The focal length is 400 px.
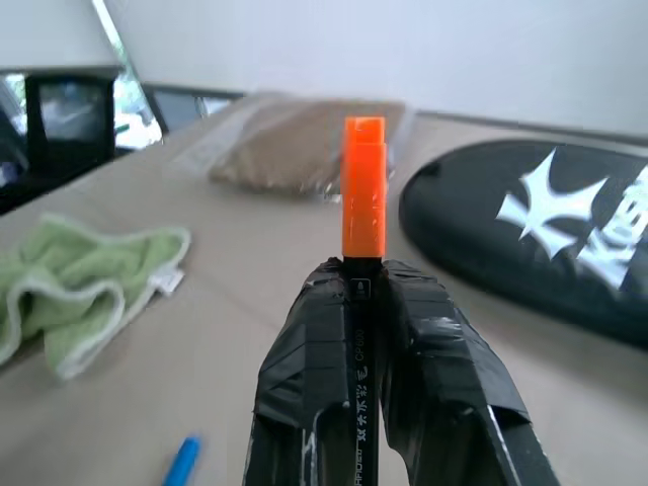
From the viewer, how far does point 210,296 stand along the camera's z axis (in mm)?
333

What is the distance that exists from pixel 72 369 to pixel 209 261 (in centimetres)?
13.5

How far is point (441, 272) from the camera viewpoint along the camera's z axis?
29.7 cm

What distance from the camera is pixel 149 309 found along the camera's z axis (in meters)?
0.34

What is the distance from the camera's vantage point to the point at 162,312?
33.0cm

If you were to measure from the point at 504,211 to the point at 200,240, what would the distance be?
27.6 cm

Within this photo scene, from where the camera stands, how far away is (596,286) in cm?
21.7

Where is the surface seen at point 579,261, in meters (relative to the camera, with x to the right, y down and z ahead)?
(0.149, 0.011, 0.226)

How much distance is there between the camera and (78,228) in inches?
17.09

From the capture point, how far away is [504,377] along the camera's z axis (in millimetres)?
59

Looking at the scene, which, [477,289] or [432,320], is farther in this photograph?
[477,289]

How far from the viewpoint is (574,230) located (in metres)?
0.24

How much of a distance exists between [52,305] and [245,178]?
21.6 cm

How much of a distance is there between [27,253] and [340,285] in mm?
407

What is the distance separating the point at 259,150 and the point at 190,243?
147 millimetres

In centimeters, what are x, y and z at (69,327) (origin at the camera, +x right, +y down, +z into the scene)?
(-19.8, 6.8, 31.5)

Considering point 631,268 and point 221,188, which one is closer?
point 631,268

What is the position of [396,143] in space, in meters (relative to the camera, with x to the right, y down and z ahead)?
(0.090, -0.116, 0.465)

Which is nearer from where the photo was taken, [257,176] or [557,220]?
[557,220]

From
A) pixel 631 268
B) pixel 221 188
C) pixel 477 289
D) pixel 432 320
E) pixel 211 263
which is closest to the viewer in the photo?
pixel 432 320

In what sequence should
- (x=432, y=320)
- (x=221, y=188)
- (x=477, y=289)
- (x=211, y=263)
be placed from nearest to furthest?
(x=432, y=320) → (x=477, y=289) → (x=211, y=263) → (x=221, y=188)

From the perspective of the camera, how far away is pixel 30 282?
0.30 m

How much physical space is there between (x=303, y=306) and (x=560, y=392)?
209 millimetres
